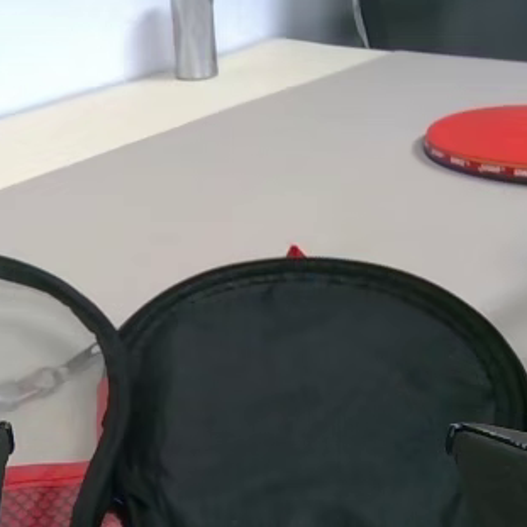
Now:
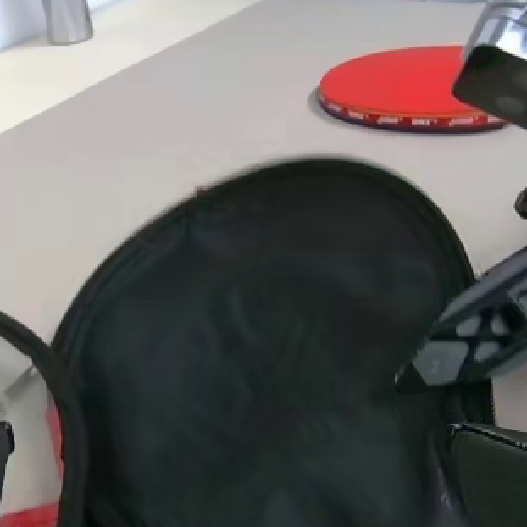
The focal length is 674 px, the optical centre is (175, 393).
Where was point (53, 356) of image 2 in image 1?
[117, 339]
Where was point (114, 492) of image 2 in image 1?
[144, 464]
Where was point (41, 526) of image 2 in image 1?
[68, 480]
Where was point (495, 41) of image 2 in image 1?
moved
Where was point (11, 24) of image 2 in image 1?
[141, 59]
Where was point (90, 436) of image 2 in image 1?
[133, 412]
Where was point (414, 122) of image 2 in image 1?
[516, 173]
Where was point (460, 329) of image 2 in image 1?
moved
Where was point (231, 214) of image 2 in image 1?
moved
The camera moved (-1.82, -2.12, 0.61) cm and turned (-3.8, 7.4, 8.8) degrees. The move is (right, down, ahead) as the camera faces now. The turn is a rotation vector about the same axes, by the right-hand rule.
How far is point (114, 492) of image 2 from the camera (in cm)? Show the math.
In image 1: (144, 464)
Lens distortion: small
With the camera's turn undone = (144, 464) rotated by (3.8, -7.4, -8.8) degrees = (64, 430)
Disparity in y = 430 - 492 = -62 px
Pixels from centre = 430 - 393 = 37 px
Depth = (focal length · move down - pixels from centre · move ahead) / disparity = (674 · (-2.12) - 37 · 0.61) / (-62) = (-1428.88 - 22.57) / (-62) = -1451.45 / (-62) = 23.4 cm
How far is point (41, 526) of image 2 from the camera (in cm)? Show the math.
In image 1: (68, 480)
Lens distortion: small
With the camera's turn undone = (68, 480) rotated by (3.8, -7.4, -8.8) degrees = (-11, 459)
Disparity in y = 459 - 526 = -67 px
Pixels from centre = 459 - 393 = 66 px
Depth = (focal length · move down - pixels from centre · move ahead) / disparity = (674 · (-2.12) - 66 · 0.61) / (-67) = (-1428.88 - 40.26) / (-67) = -1469.14 / (-67) = 21.9 cm
